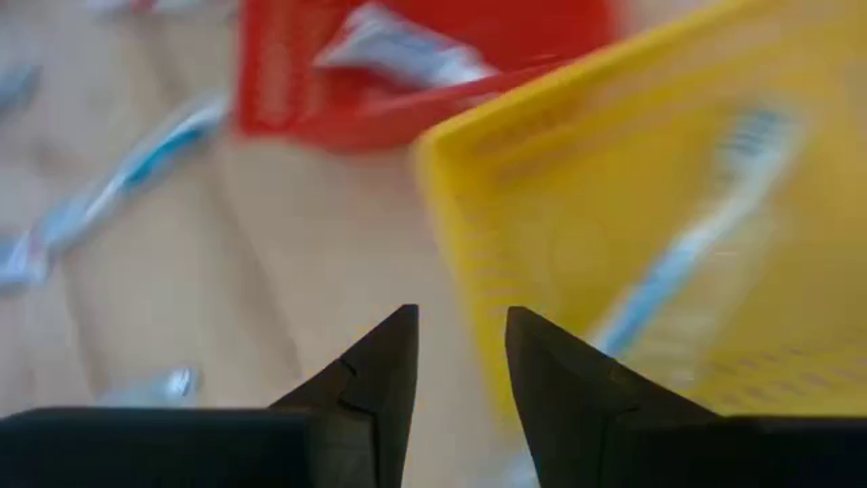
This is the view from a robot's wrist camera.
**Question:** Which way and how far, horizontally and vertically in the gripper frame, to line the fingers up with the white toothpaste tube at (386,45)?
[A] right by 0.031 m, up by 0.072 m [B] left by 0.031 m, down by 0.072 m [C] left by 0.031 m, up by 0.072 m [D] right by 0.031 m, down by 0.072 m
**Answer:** C

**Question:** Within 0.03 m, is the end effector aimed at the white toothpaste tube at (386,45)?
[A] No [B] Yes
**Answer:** A

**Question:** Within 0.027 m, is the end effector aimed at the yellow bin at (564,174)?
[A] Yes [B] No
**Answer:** B

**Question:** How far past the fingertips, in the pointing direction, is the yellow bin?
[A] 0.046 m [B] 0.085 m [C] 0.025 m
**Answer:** B

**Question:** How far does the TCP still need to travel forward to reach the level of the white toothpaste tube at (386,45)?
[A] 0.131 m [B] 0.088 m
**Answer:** A

